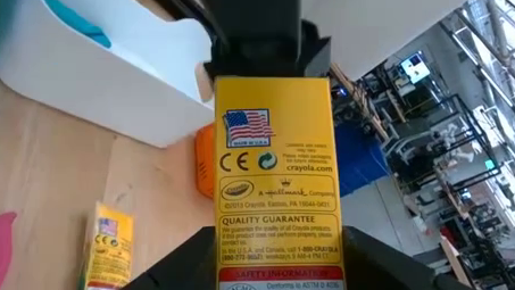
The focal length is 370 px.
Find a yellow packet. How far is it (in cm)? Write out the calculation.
Pixel: (109, 229)
Edges: (85, 256), (130, 263)
Size in the image = √((130 − 85)² + (263 − 256)²) = 46 px
Physical size ≈ 3.1 cm
Depth = focal length × physical size / size in the image = 370 × 3.1 / 46 = 24.9 cm
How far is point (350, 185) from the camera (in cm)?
347.2
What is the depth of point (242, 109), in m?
0.114
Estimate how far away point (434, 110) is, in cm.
491.5
